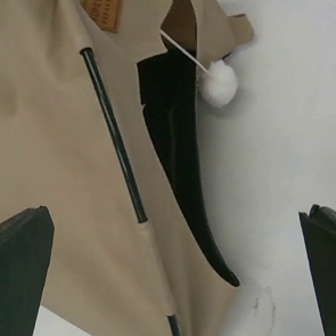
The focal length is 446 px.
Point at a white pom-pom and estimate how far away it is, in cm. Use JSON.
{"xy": [217, 85], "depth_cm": 44.8}
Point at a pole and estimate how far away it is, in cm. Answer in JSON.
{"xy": [111, 129], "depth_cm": 25.9}
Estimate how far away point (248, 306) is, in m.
0.398
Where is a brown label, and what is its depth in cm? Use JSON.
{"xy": [103, 4], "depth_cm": 34.3}
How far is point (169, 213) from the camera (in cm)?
31.2
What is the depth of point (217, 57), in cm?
47.9
